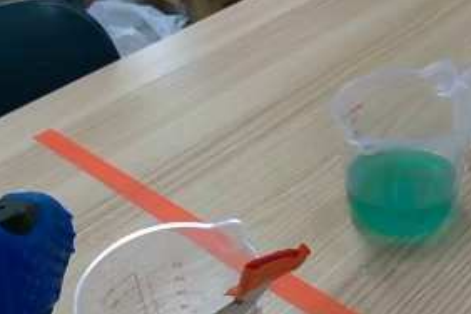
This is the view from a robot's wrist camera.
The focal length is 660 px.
Query: How wide is the green liquid from the gripper's point of view (centimeters)? Number only.
Result: 7.0
